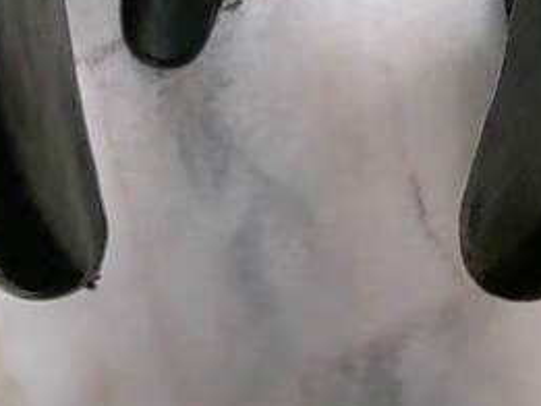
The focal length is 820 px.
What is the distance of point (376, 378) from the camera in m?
0.641

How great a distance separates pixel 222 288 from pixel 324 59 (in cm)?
19.6

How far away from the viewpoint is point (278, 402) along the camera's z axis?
630 millimetres

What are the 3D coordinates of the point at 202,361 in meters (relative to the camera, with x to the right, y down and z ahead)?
(-0.054, 0.124, 0.627)

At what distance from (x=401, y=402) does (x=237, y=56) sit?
0.987 ft

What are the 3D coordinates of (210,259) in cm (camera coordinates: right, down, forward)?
(-4.7, 4.5, 63.7)

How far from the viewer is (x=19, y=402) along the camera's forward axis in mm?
613

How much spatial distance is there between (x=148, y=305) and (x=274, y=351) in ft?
0.344

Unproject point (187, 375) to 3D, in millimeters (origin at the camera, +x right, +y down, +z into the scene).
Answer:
(-65, 135, 625)

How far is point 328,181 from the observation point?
65.3 cm

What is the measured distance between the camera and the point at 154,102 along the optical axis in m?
0.645

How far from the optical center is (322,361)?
0.637 meters

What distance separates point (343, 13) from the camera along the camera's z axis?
2.182ft

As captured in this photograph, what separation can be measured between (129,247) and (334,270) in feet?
0.528

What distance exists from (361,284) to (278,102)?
6.16 inches

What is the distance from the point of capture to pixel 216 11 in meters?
0.641

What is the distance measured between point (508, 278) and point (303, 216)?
54.8 centimetres

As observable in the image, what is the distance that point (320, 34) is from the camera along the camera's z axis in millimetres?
662
